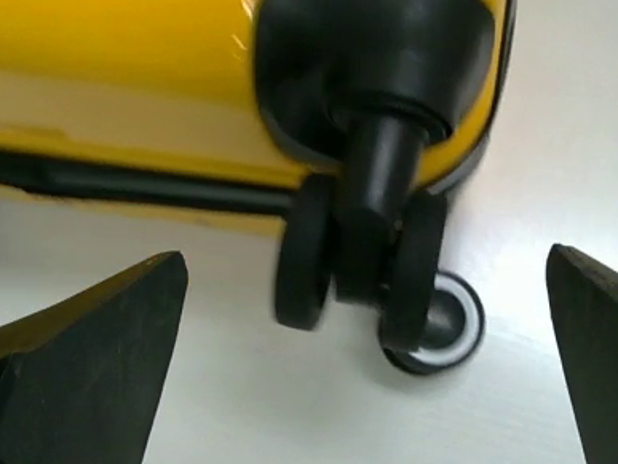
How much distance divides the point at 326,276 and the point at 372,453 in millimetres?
194

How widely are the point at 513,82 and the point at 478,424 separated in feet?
0.71

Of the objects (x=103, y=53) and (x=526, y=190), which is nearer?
(x=103, y=53)

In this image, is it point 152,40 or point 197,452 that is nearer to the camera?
point 152,40

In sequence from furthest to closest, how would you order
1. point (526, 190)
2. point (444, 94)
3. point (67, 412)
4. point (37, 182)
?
point (526, 190), point (37, 182), point (444, 94), point (67, 412)

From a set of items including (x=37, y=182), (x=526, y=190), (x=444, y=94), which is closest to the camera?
(x=444, y=94)

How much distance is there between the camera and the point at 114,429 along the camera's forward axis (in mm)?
120

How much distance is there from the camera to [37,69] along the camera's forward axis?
21.3 centimetres

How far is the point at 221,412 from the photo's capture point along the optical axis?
374mm

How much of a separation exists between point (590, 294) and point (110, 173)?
23.0 cm

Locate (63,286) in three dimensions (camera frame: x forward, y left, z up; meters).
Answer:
(0.408, 0.147, -0.031)

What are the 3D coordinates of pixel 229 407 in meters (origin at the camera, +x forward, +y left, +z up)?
(0.374, 0.043, -0.097)

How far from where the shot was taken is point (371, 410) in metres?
0.36

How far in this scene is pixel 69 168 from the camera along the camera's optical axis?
0.976ft

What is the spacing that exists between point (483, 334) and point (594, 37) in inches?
8.97

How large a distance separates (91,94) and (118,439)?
0.14 meters

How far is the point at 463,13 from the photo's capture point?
18.0cm

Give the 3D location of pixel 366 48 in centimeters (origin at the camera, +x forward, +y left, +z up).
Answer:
(17.8, -1.7, 5.3)

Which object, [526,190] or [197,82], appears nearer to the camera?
[197,82]

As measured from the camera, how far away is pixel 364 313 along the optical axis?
379 millimetres

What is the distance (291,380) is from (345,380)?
0.102ft

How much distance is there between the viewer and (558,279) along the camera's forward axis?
0.457 feet

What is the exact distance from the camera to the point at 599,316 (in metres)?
0.11
